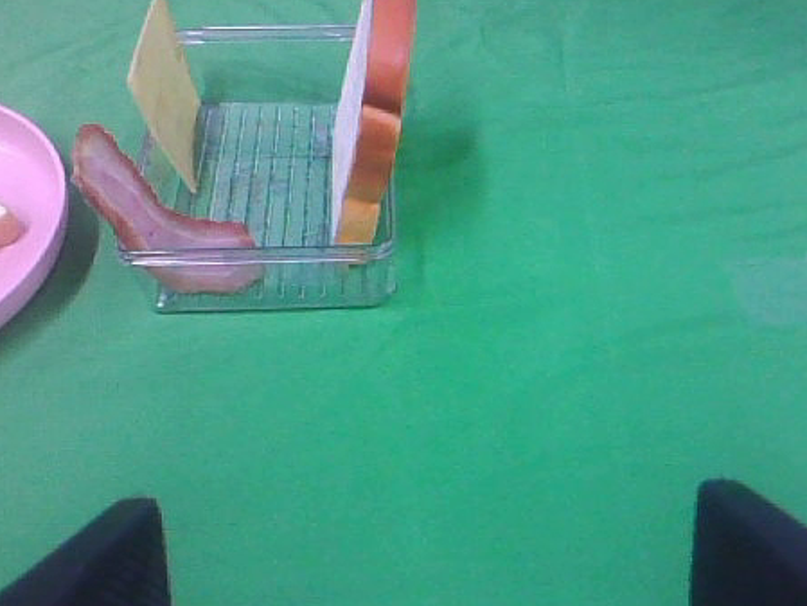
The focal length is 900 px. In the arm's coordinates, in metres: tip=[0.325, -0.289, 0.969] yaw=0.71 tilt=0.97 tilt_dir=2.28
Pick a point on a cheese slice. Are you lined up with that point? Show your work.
Cheese slice: pixel (164, 63)
Spot straight below the gripper: below the image
Error right in the image ~ -0.136 m
Error up in the image ~ 0.366 m
Image right, in the arm's axes = (cos(yaw), sin(yaw)) = (cos(0.71), sin(0.71)) = (0.758, 0.652)
Image up, in the arm's axes = (-sin(yaw), cos(yaw)) = (-0.652, 0.758)
Move = error right * image right + error up * image up = -0.136 * (0.758, 0.652) + 0.366 * (-0.652, 0.758) = (-0.342, 0.189) m
Goal = tip + move = (0.325, -0.289) + (-0.342, 0.189) = (-0.017, -0.100) m
Distance to move = sqrt((-0.342)**2 + 0.189**2) = 0.391 m
Lined up (within 0.02 m)? 0.391 >= 0.02, so no
